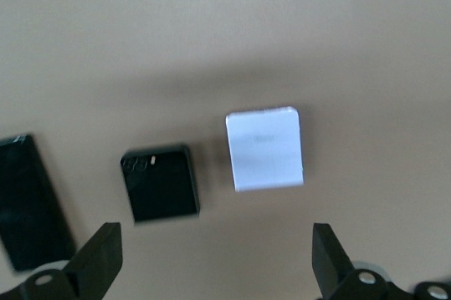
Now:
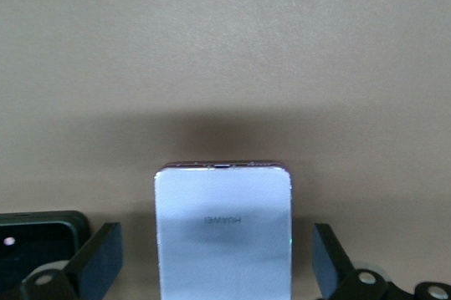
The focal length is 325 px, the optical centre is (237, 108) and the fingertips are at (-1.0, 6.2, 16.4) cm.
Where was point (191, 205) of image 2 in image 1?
[246, 132]
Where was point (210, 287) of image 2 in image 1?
[259, 175]
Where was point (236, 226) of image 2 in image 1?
[271, 141]
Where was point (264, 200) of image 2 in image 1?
[285, 126]
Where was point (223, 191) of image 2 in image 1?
[263, 124]
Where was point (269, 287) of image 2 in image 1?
[290, 172]
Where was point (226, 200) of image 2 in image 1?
[265, 128]
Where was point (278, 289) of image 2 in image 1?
[296, 172]
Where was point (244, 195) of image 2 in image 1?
[274, 125]
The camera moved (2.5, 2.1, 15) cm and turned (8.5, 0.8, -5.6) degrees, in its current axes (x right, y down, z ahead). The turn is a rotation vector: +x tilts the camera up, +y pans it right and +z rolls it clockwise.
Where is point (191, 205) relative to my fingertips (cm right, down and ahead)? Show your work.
In image 1: (246, 132)
Lens distortion: small
With the camera's turn undone = (246, 132) rotated by (-8.5, -0.8, 5.6) degrees = (237, 182)
Parallax in x = 237 - 191 = 46 px
Pixels from centre = 237 - 237 = 0 px
Depth = (focal length × move right - pixels from centre × move ahead) / parallax = (325 × 2.5 - 0 × 15) / 46 = (812.5 - 0) / 46 = 812.5 / 46 = 17.7 cm
Right of the camera = (x - centre x) × depth / focal length = (191 - 237) × 17.7 / 325 = -2.5 cm
Down from the camera = (y - centre y) × depth / focal length = (205 - 108) × 17.7 / 325 = 5.3 cm
From the fingertips = (right, down, depth) - fingertips = (-2.5, 5.3, 17.7) - (-1.0, 6.2, 16.4) = (-1.5, -0.9, 1.3) cm
Is that point where the fingertips would close? maybe
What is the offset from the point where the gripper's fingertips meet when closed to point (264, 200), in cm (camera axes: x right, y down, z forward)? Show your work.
In image 1: (285, 126)
Lens distortion: small
With the camera's turn undone = (285, 126) rotated by (-8.5, -0.8, 5.6) degrees = (277, 179)
Parallax in y = 179 - 200 = -21 px
Pixels from centre = 179 - 108 = 71 px
Depth = (focal length × move down - pixels from centre × move ahead) / parallax = (325 × 2.1 - 71 × 15) / (-21) = (682.5 - 1065) / (-21) = -382.5 / (-21) = 18.2 cm
Right of the camera = (x - centre x) × depth / focal length = (264 - 237) × 18.2 / 325 = 1.5 cm
Down from the camera = (y - centre y) × depth / focal length = (200 - 108) × 18.2 / 325 = 5.2 cm
From the fingertips = (right, down, depth) - fingertips = (1.5, 5.2, 18.2) - (-1.0, 6.2, 16.4) = (2.5, -1.0, 1.8) cm
Is that point where the fingertips would close? no
